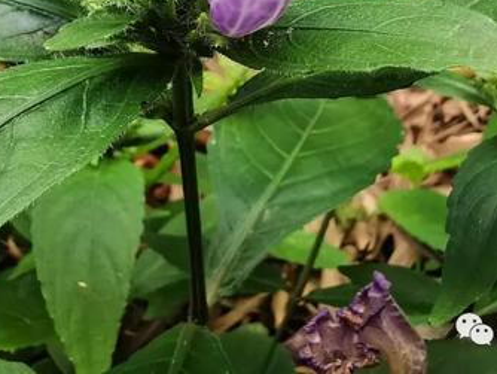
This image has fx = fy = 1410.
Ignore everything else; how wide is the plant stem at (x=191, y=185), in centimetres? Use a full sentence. The true width of the plant stem at (x=191, y=185) is 0.3 centimetres.
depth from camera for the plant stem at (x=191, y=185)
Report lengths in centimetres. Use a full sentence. The scene depth at the plant stem at (x=191, y=185) is 31.6 centimetres.
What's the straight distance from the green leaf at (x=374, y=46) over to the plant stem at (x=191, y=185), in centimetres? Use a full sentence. The green leaf at (x=374, y=46) and the plant stem at (x=191, y=185) are 7.7 centimetres apart.
